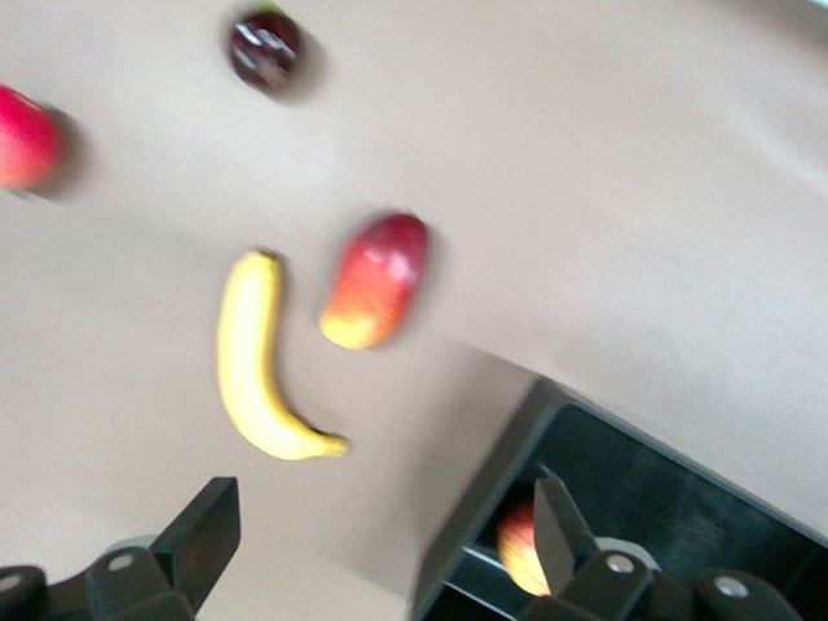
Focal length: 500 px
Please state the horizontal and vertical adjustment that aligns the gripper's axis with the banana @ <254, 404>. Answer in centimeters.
13.0 centimeters to the left, 3.6 centimeters down.
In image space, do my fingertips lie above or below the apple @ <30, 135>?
Below.
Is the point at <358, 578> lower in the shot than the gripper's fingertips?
Yes.
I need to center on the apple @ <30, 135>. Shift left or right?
Left.
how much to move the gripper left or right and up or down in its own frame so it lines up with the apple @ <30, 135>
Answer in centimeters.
29.9 centimeters to the left, 18.5 centimeters up.
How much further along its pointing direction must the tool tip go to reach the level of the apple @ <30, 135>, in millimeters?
249 millimeters.
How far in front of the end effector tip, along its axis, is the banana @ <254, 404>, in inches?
10.2 inches.
